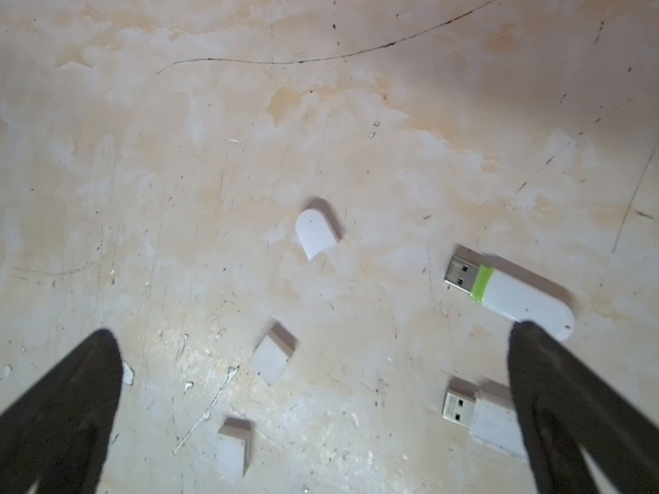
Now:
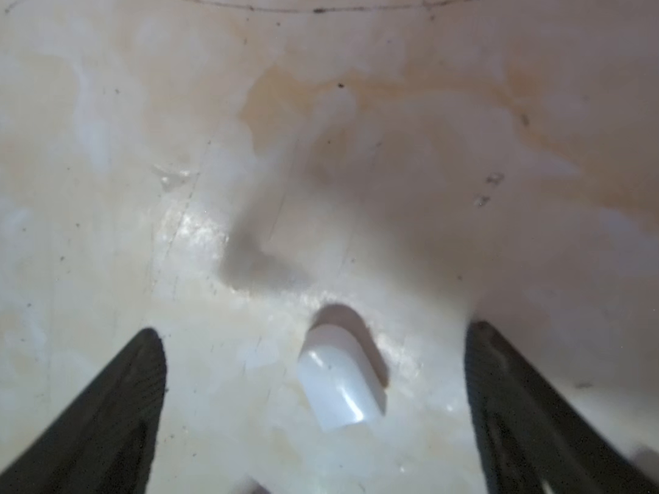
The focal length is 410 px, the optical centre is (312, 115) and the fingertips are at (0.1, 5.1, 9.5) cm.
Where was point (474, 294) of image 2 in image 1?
[375, 180]
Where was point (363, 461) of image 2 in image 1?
[332, 289]
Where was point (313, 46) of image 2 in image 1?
[299, 76]
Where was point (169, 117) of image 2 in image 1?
[234, 114]
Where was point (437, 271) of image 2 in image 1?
[358, 171]
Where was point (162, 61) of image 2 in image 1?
[232, 89]
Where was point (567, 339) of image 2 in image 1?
[415, 195]
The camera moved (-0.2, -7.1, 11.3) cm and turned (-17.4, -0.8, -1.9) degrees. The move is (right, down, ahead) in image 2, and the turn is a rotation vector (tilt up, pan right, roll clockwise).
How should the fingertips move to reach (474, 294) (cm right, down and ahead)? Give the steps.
In image 1: (375, 180)
Lens distortion: small
With the camera's turn undone = (375, 180) rotated by (17.4, 0.8, 1.9) degrees = (381, 57)
Disparity in y = 57 − 294 = -237 px
Pixels from centre = 57 − 115 = -58 px
Depth = (focal length × move down − pixels from centre × move ahead) / disparity = (410 × (-7.1) − (-58) × 11.3) / (-237) = (-2911 − (-655.4)) / (-237) = -2255.6 / (-237) = 9.5 cm
Right of the camera ≈ 3.8 cm
Down from the camera ≈ 3.9 cm
From the fingertips = (right, down, depth) − fingertips = (3.8, 3.9, 9.5) − (0.1, 5.1, 9.5) = (3.7, -1.2, 0.0) cm
Between the fingers? maybe
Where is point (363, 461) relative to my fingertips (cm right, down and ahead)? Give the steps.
In image 1: (332, 289)
Lens distortion: small
With the camera's turn undone = (332, 289) rotated by (17.4, 0.8, 1.9) degrees = (333, 156)
Disparity in y = 156 − 461 = -305 px
Pixels from centre = 156 − 115 = 41 px
Depth = (focal length × move down − pixels from centre × move ahead) / disparity = (410 × (-7.1) − 41 × 11.3) / (-305) = (-2911 − 463.3) / (-305) = -3374.3 / (-305) = 11.1 cm
Right of the camera ≈ 1.4 cm
Down from the camera ≈ 8.8 cm
From the fingertips = (right, down, depth) − fingertips = (1.4, 8.8, 11.1) − (0.1, 5.1, 9.5) = (1.3, 3.7, 1.6) cm
Between the fingers? no
